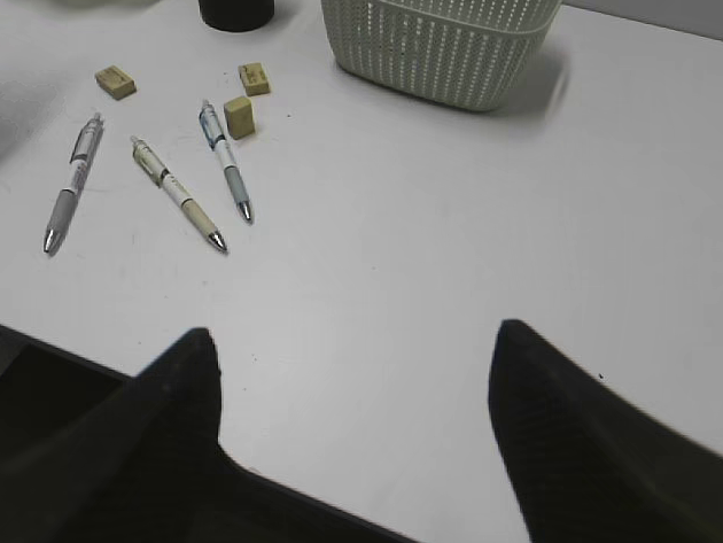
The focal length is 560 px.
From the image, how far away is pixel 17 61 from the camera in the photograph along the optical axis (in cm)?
53.3

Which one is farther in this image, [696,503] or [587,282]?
[587,282]

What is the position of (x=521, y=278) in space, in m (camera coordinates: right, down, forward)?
(0.116, 0.005, 0.407)

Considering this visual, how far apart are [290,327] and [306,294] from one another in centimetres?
2.8

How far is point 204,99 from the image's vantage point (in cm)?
50.3

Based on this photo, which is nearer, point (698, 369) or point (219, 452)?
point (219, 452)

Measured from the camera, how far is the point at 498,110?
0.52 meters

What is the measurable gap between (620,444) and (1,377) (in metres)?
1.33

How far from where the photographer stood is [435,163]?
1.554 ft

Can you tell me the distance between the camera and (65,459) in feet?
0.24

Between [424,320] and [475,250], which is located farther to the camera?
[475,250]

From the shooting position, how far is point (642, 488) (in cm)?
6.6

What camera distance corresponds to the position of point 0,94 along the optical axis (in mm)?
504

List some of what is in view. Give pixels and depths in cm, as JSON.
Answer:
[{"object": "erasers", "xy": [115, 80], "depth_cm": 50.4}]

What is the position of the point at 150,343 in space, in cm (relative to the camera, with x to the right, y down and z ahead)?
(-13.7, 4.7, 37.0)

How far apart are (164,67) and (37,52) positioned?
4.95 inches

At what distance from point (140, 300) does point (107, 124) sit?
191mm

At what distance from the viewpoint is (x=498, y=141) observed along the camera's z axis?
493 mm
